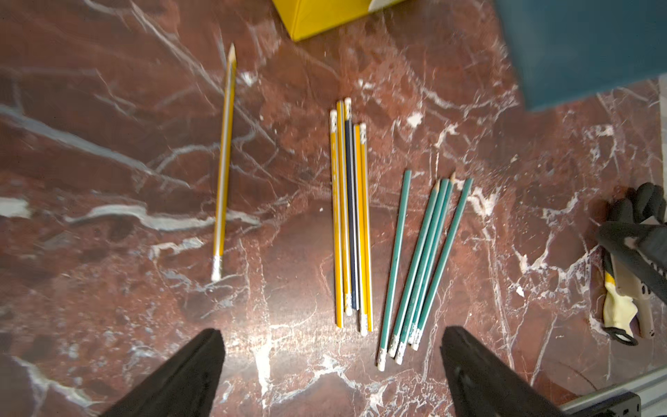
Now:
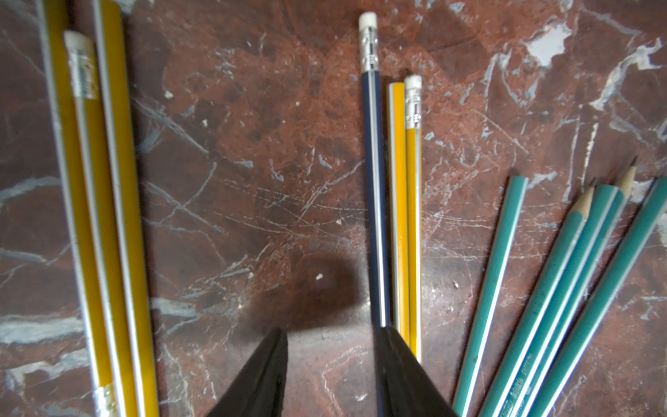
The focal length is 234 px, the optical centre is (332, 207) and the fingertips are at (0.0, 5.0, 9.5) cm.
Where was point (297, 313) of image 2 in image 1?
[308, 228]
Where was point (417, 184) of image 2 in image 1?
[365, 169]
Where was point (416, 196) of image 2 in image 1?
[365, 174]
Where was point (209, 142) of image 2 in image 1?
[276, 140]
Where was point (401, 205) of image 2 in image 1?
[359, 177]
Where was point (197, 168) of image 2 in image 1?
[269, 150]
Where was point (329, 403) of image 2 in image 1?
[323, 285]
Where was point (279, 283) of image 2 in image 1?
[301, 210]
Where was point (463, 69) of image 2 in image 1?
[382, 124]
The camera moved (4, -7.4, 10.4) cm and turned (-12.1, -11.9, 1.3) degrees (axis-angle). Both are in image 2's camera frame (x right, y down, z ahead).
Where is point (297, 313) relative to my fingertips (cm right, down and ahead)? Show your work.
Match in image 1: (308, 228)
Lens distortion: small
With the camera's turn undone = (308, 228) rotated by (12.1, 11.9, -1.3) degrees = (357, 178)
Parallax in y = 178 − 313 = -135 px
Pixels from centre = 178 − 207 = -29 px
Depth = (focal length × move down − pixels from centre × move ahead) ÷ parallax = (234 × (-7.4) − (-29) × 10.4) ÷ (-135) = (-1731.6 − (-301.6)) ÷ (-135) = -1430 ÷ (-135) = 10.6 cm
Right of the camera ≈ -1.6 cm
Down from the camera ≈ 4.5 cm
Offset = (right, down, depth) − fingertips = (-1.6, 4.5, 10.6) − (0.0, 5.0, 9.5) = (-1.6, -0.5, 1.1) cm
Between the fingers? maybe
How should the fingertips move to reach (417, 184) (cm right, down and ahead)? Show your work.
Match in image 1: (365, 169)
Lens distortion: small
With the camera's turn undone = (365, 169) rotated by (12.1, 11.9, -1.3) degrees = (419, 110)
Parallax in y = 110 − 184 = -74 px
Pixels from centre = 110 − 207 = -97 px
Depth = (focal length × move down − pixels from centre × move ahead) ÷ parallax = (234 × (-7.4) − (-97) × 10.4) ÷ (-74) = (-1731.6 − (-1008.8)) ÷ (-74) = -722.8 ÷ (-74) = 9.8 cm
Right of the camera = (x − centre x) × depth ÷ focal length = (417 − 332) × 9.8 ÷ 234 = 3.6 cm
Down from the camera = (y − centre y) × depth ÷ focal length = (184 − 207) × 9.8 ÷ 234 = -1.0 cm
Offset = (right, down, depth) − fingertips = (3.6, -1.0, 9.8) − (0.0, 5.0, 9.5) = (3.6, -6.0, 0.3) cm
Between the fingers? no
